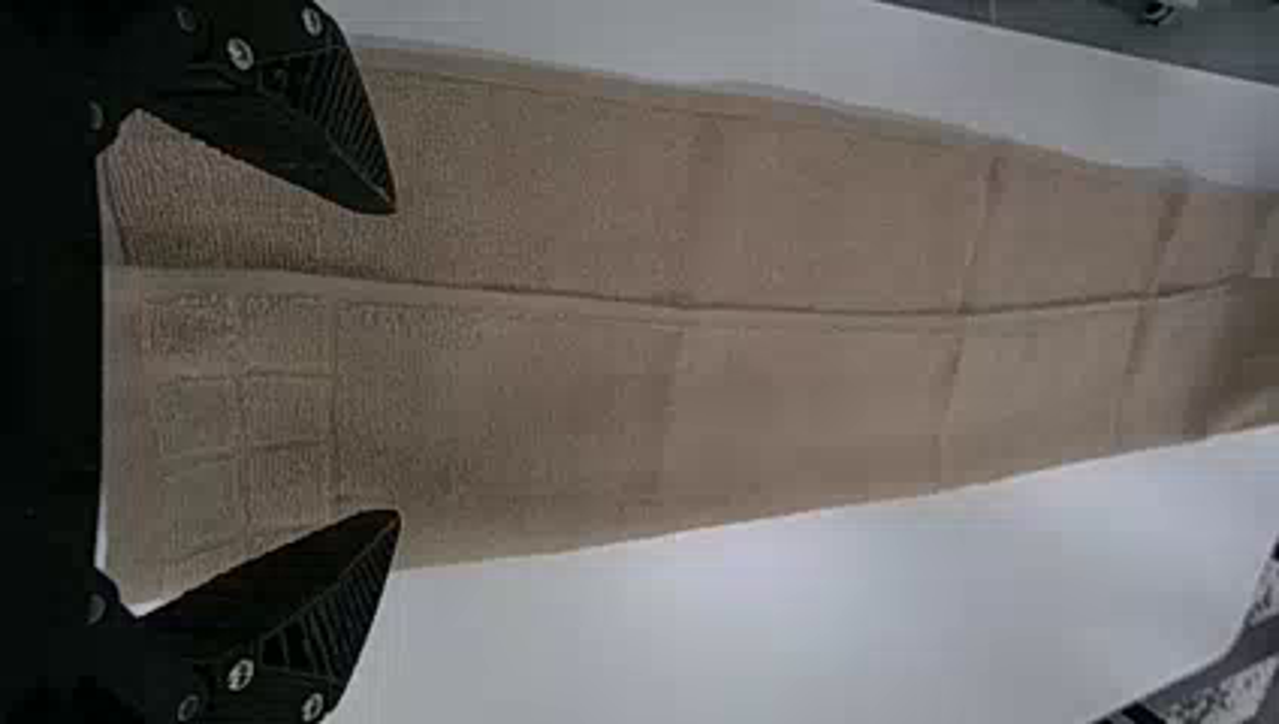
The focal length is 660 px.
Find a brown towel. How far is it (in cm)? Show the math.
Pixel: (707, 309)
Edge pixels: (659, 90), (708, 521)
Size in the image = √((708 - 659)² + (521 - 90)²) = 434 px
Actual size ≈ 21.6 cm
Depth = focal length × actual size / size in the image = 660 × 21.6 / 434 = 32.8 cm
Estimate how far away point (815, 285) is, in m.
0.34
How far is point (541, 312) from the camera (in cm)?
27.7
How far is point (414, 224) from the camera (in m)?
0.25
